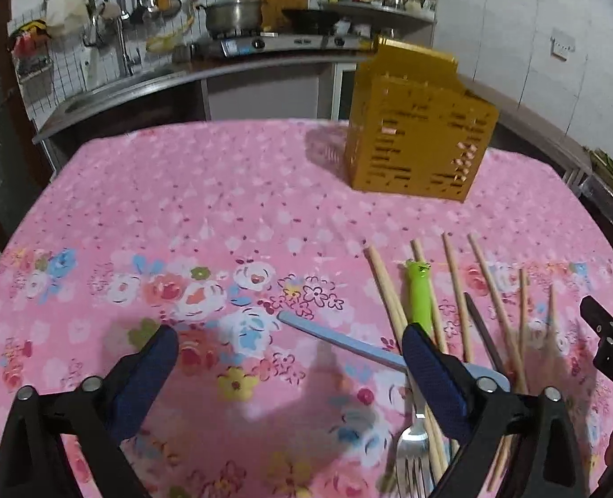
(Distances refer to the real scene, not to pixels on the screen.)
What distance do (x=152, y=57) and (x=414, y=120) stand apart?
1369 mm

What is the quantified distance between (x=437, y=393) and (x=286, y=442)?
0.10m

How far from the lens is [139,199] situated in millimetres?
262

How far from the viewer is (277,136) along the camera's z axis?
1.213ft

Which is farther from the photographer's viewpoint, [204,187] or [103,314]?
[204,187]

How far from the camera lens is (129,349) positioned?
0.511 ft

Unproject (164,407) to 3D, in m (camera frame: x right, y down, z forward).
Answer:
(-0.088, 0.100, 0.135)

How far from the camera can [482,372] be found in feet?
0.49

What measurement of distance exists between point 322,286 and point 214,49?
109.1 centimetres

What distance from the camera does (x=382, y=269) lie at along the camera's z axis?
0.724 feet

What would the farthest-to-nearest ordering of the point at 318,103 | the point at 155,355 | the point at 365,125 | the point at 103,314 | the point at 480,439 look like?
the point at 318,103 → the point at 365,125 → the point at 103,314 → the point at 155,355 → the point at 480,439

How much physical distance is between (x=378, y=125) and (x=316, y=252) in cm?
13.6

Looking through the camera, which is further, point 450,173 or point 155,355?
point 450,173

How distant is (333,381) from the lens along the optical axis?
16.0 centimetres

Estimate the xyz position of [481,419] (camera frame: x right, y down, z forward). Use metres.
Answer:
(0.046, 0.043, 0.050)

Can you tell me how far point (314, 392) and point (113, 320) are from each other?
6.17 inches

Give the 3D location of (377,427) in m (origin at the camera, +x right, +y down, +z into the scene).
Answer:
(0.046, 0.110, 0.140)

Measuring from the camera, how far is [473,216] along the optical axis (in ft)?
0.94

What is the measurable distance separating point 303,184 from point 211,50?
989 millimetres

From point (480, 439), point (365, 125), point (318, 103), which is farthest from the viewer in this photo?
point (318, 103)

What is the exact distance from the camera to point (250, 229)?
0.24 m

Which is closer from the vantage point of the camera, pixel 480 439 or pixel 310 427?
pixel 480 439

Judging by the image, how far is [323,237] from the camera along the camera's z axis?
24.4cm
